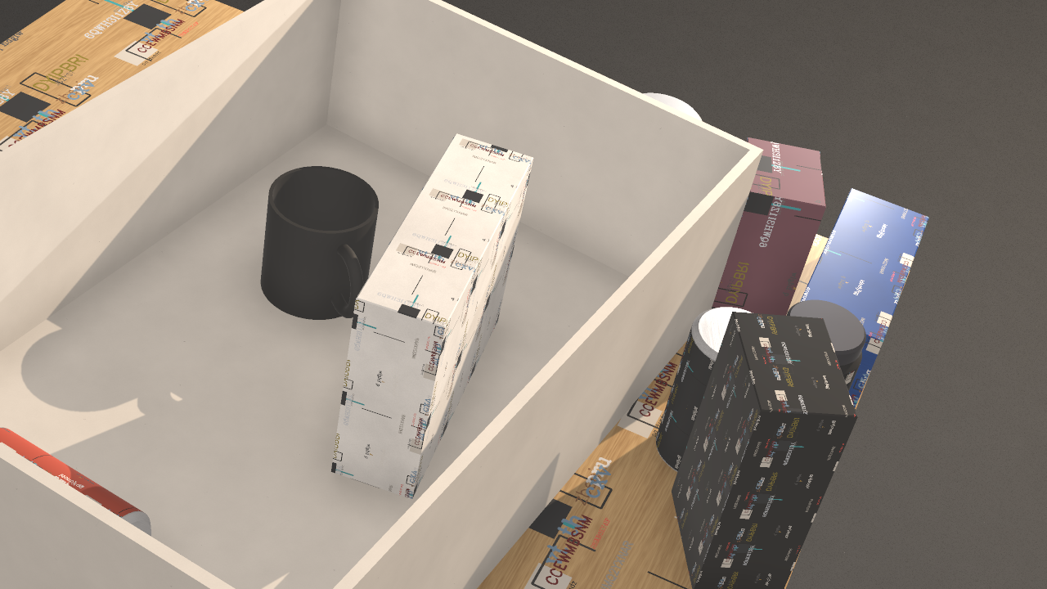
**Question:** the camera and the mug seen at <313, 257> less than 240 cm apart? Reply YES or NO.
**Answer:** YES.

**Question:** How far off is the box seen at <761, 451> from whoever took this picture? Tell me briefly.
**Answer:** The box seen at <761, 451> appears at a camera distance of 103 cm.

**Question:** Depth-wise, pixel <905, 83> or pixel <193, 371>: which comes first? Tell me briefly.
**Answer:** Between pixel <905, 83> and pixel <193, 371>, the one more in the foreground is pixel <193, 371>.

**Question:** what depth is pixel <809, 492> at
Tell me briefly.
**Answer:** From where the picture was taken, pixel <809, 492> is about 106 cm away.

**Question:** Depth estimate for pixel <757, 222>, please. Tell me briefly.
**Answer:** Pixel <757, 222> lies at roughly 130 cm from the camera.

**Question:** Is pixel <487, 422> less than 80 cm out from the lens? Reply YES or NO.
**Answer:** NO.

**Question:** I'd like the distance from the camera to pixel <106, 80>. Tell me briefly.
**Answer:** The distance from the camera to pixel <106, 80> is 147 cm.

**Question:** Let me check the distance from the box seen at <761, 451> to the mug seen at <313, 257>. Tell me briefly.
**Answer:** Between the box seen at <761, 451> and the mug seen at <313, 257>, the distance is 39 cm.

